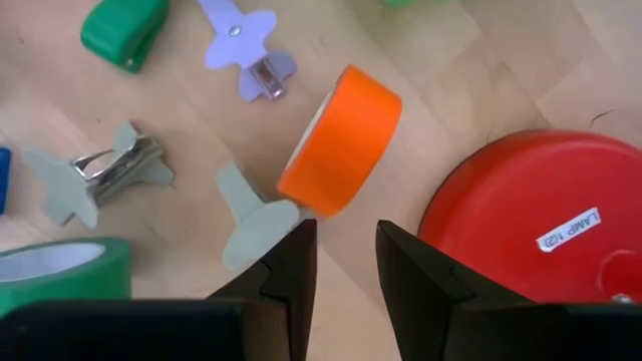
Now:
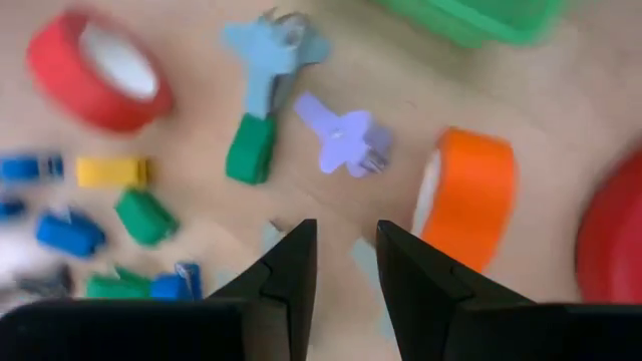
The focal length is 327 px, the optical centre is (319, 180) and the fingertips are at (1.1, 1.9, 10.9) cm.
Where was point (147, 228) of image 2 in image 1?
out of view
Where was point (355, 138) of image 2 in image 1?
[254, 41]
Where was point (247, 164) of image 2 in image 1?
[111, 38]
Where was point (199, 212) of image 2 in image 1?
[28, 80]
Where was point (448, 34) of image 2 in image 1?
out of view
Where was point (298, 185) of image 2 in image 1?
[177, 89]
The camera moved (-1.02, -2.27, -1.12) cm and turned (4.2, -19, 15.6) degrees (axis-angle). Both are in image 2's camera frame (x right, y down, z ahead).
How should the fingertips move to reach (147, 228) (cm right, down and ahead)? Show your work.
Match in image 1: out of view, so can't triangulate
Estimated depth ≈ 19.0 cm
Right of the camera = (x - centre x) × depth / focal length = (147 - 319) × 19.0 / 327 = -10.0 cm
Down from the camera = (y - centre y) × depth / focal length = (228 - 180) × 19.0 / 327 = 2.8 cm
From the fingertips = (right, down, depth) - fingertips = (-10.0, 2.8, 19.0) - (1.1, 1.9, 10.9) = (-11.1, 0.9, 8.1) cm
Would closing now pinch that exact spot? no
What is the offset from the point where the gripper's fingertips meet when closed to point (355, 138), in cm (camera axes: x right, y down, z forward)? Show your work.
Match in image 1: (254, 41)
Lens distortion: small
With the camera's turn undone = (254, 41) rotated by (-4.2, 19, -15.6) degrees = (332, 79)
Parallax in y = 79 - 138 = -59 px
Pixels from centre = 79 - 180 = -101 px
Depth = (focal length × move down - pixels from centre × move ahead) / parallax = (327 × (-2.27) - (-101) × (-1.12)) / (-59) = (-742.29 - 113.12) / (-59) = -855.41 / (-59) = 14.5 cm
Right of the camera = (x - centre x) × depth / focal length = (355 - 319) × 14.5 / 327 = 1.6 cm
Down from the camera = (y - centre y) × depth / focal length = (138 - 180) × 14.5 / 327 = -1.9 cm
From the fingertips = (right, down, depth) - fingertips = (1.6, -1.9, 14.5) - (1.1, 1.9, 10.9) = (0.5, -3.8, 3.6) cm
Would closing now pinch that exact spot? no
